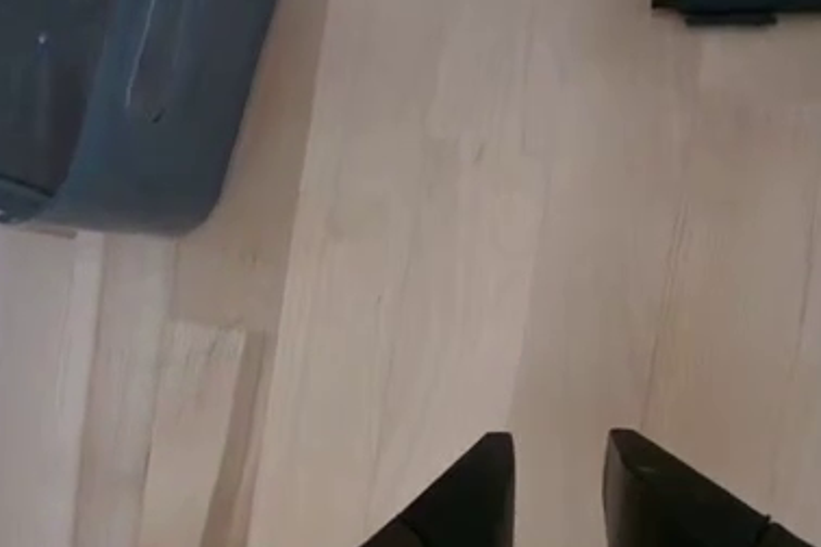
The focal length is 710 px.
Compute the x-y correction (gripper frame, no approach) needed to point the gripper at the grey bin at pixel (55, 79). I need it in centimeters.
18.8 left / 6.1 up
